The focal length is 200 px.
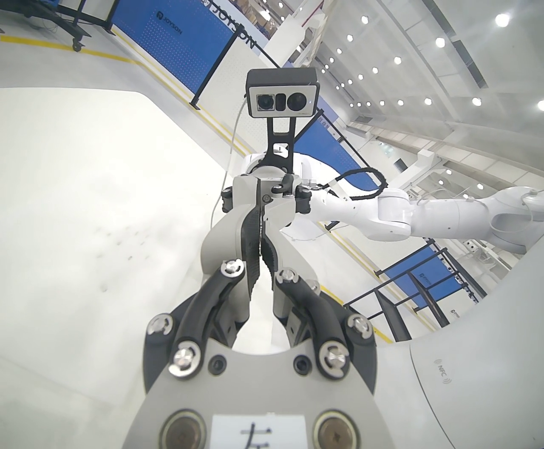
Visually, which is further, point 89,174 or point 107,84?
point 107,84

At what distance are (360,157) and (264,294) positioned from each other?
3.09m

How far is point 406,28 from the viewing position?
359.8 centimetres

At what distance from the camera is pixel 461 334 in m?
0.33

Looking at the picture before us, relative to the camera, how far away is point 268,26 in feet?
17.47

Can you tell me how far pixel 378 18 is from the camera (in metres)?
3.84

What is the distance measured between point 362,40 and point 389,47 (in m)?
0.80

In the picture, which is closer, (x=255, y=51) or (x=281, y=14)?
(x=255, y=51)

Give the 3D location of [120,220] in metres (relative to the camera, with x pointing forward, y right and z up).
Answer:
(0.288, -0.208, 0.006)

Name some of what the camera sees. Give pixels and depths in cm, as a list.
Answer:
- table (85,191): 27.2 cm

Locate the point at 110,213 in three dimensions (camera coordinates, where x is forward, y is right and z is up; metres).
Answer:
(0.282, -0.219, 0.017)

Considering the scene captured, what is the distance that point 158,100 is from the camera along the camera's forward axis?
217.1cm

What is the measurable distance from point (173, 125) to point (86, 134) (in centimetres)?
28.4

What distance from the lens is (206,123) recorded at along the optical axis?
8.993ft

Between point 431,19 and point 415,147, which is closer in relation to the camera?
point 431,19

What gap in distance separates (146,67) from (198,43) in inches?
29.19

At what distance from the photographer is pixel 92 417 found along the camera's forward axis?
15.8 centimetres

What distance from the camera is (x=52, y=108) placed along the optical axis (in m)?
0.30
